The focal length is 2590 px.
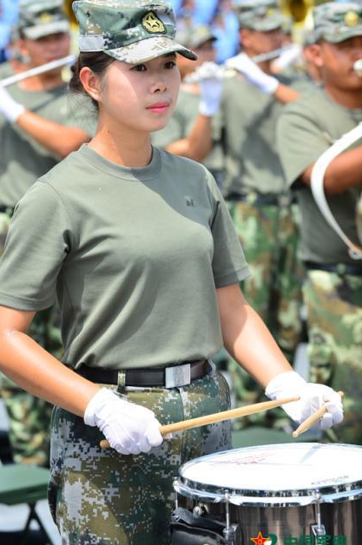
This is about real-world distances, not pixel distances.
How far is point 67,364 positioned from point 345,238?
3861 mm

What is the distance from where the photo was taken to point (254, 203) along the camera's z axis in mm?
13173

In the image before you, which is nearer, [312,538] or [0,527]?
[312,538]

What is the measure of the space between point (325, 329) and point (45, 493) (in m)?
1.30

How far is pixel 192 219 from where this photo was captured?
5516 mm

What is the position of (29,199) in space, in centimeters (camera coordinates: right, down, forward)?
(-31, -15, 529)

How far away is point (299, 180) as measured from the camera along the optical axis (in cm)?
958

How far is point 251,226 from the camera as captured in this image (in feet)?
42.9

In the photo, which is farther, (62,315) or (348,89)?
(348,89)

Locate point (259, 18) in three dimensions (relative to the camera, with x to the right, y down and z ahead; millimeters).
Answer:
(447, -1438, 14701)

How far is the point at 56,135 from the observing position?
11330 millimetres

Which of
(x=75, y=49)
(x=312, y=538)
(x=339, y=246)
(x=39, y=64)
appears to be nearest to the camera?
(x=312, y=538)

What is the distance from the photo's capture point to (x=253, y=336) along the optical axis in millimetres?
5800

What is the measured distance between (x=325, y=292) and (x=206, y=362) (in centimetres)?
391

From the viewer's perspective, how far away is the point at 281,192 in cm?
1317

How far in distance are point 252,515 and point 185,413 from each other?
2.27 feet

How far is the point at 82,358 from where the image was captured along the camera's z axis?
17.7 feet

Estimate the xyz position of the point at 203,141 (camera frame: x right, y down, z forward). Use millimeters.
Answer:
(119, -689, 13682)

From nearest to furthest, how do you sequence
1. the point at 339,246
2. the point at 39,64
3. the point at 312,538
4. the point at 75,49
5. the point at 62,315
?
the point at 312,538 < the point at 62,315 < the point at 339,246 < the point at 39,64 < the point at 75,49

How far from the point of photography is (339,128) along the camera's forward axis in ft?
31.6

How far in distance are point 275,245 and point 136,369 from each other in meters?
7.71

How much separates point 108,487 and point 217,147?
8.69m
